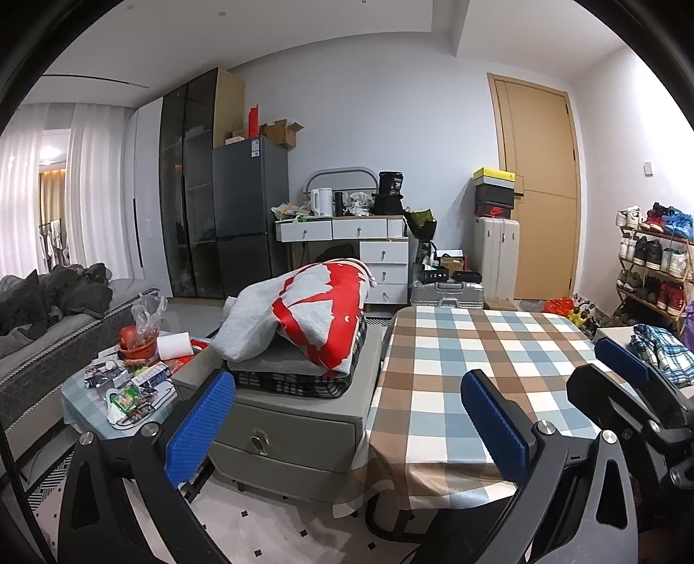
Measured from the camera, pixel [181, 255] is 229 cm away.
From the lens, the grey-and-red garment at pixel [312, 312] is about 32 cm away.
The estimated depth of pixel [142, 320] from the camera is 59 cm.
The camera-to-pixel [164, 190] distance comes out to 210 cm.
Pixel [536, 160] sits 174 cm from the camera.
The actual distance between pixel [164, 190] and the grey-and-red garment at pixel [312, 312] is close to 277 cm.
